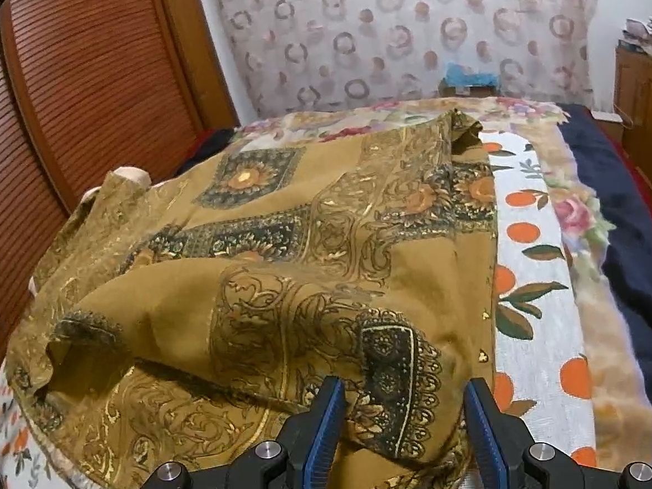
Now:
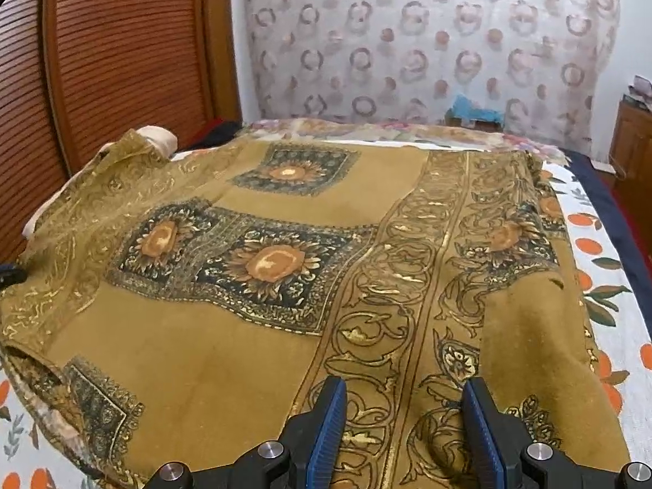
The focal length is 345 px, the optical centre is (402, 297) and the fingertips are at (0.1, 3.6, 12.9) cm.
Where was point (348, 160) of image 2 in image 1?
[296, 156]
